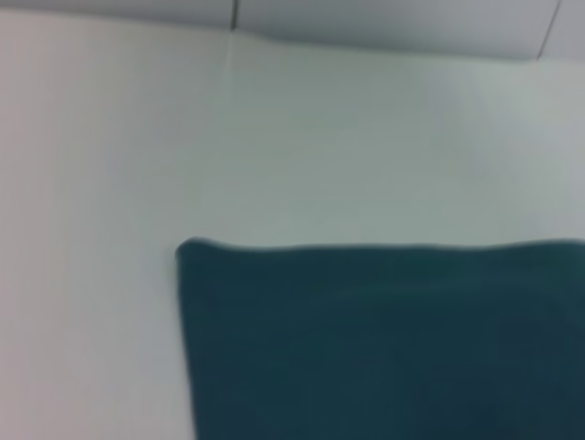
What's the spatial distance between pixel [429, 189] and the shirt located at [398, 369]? 8.2 inches
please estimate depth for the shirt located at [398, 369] 14.6 inches
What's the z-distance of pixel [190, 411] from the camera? 13.1 inches
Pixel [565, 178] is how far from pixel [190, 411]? 16.3 inches
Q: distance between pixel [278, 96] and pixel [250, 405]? 14.7 inches
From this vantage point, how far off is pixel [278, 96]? 25.2 inches
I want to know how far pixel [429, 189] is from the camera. 21.3 inches
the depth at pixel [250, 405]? 13.2 inches
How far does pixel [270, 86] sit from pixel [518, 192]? 10.1 inches
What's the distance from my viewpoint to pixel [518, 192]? 22.0 inches
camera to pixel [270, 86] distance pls 25.7 inches
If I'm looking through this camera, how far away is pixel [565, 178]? 23.2 inches
